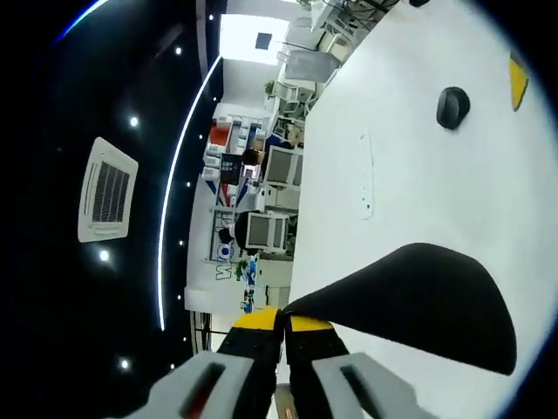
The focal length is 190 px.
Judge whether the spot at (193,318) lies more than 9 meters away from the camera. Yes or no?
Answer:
no
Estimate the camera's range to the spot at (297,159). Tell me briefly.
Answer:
Its depth is about 2.00 meters.
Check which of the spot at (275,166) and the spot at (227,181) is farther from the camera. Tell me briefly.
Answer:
The spot at (227,181) is farther.
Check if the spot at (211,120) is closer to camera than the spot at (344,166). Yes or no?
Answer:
no
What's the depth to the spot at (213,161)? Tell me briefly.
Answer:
About 4.49 meters from the camera.
